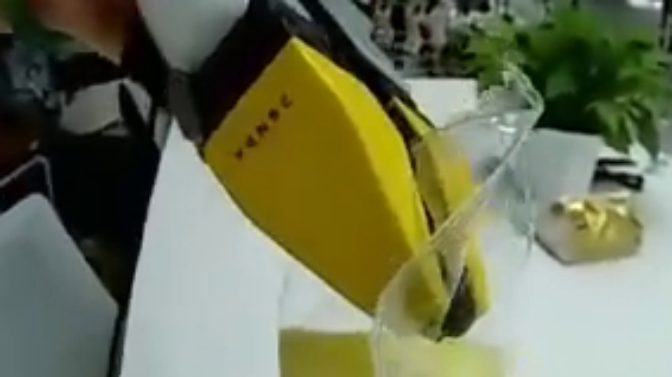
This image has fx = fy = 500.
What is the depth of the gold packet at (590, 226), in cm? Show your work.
Physical size ≈ 8.9 cm
Endpoints: (590, 195), (590, 262)
Size in the image = 262 - 195 = 67 px
Depth = focal length · physical size / size in the image = 500 · 8.9 / 67 = 66.4 cm
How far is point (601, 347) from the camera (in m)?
0.476
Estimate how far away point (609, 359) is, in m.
0.458
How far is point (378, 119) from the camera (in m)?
0.085
